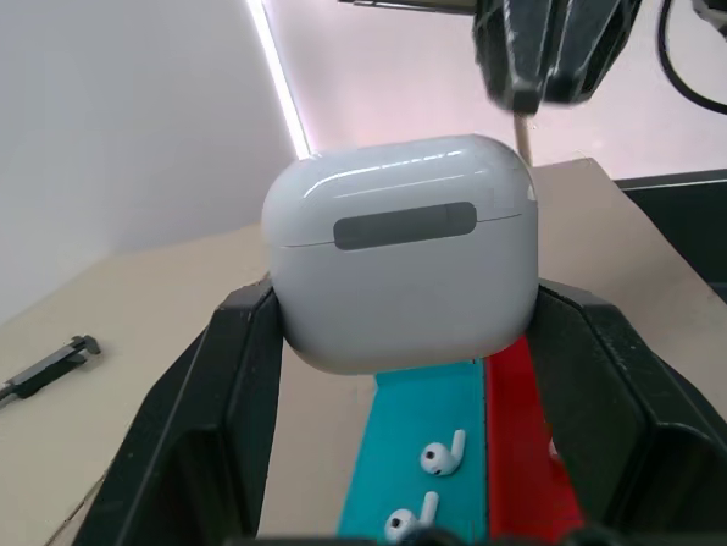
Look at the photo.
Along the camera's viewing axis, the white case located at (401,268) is 8.6 cm out.
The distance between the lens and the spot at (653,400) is 6.2 cm.
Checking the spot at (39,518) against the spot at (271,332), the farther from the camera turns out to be the spot at (39,518).
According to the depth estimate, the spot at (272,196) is 8.3 cm from the camera.
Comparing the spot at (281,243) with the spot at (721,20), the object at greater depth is the spot at (721,20).
